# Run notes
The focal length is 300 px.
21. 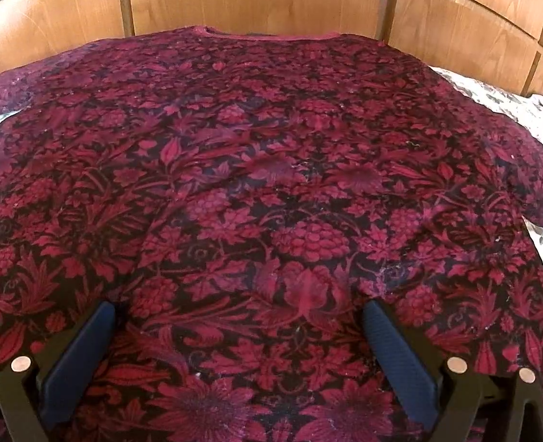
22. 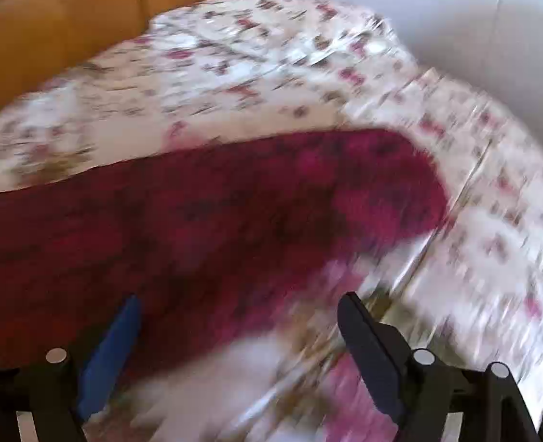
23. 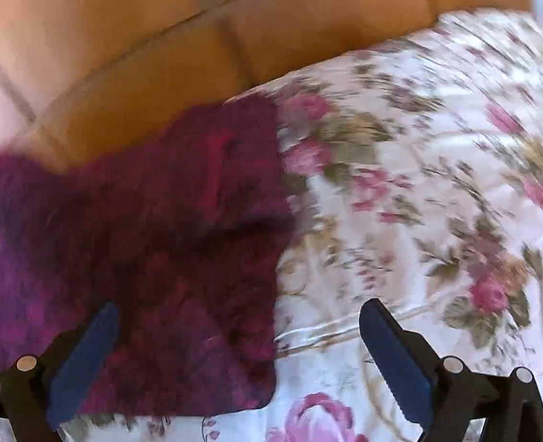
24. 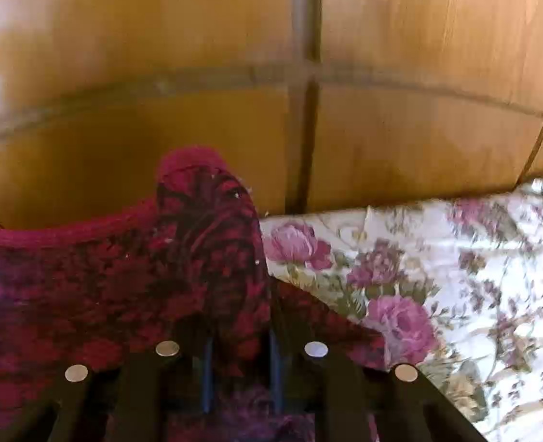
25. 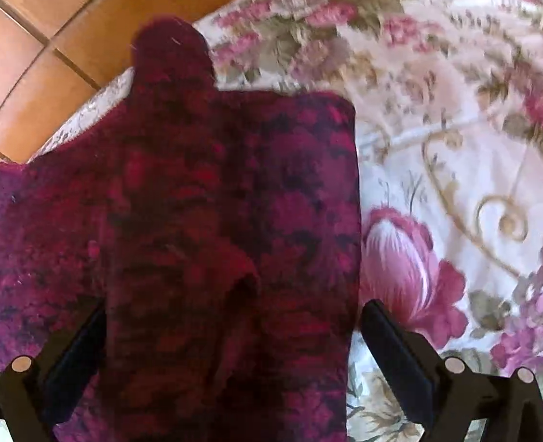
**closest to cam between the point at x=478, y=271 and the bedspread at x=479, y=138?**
It's the point at x=478, y=271.

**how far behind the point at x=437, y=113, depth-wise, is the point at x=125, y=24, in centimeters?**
Approximately 24.7 cm.

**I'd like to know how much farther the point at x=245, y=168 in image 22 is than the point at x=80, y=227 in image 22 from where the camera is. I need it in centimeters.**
The point at x=245, y=168 in image 22 is 3.7 cm farther back.

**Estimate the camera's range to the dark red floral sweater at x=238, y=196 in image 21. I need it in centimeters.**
13.2 cm from the camera.

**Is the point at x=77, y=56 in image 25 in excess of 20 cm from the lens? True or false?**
True

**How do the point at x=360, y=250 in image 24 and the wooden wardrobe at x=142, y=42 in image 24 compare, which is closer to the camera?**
the wooden wardrobe at x=142, y=42 in image 24

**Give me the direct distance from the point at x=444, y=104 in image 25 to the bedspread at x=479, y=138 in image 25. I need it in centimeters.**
Somewhere around 3.1 cm.

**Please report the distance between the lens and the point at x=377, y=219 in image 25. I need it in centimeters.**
Depth: 13.2 cm.

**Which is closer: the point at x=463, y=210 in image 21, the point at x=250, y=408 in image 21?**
That's the point at x=250, y=408 in image 21.

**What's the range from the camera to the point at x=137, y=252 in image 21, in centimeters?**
It's 10.7 cm away.

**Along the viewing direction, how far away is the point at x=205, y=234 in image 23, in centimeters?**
23.6 cm or so.

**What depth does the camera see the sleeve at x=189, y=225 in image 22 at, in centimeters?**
About 15.4 cm from the camera.

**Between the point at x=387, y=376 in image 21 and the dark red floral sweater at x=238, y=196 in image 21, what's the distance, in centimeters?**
Roughly 9.5 cm.

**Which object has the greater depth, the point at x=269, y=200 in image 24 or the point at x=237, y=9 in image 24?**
The point at x=269, y=200 in image 24 is the farther one.

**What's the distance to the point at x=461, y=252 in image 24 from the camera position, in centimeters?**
I'd say 25.1 cm.

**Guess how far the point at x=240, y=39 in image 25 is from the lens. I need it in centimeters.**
I'd say 28.1 cm.

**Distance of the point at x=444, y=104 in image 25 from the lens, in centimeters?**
I'd estimate 14.4 cm.

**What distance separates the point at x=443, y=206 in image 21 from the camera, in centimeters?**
Roughly 13.9 cm from the viewpoint.

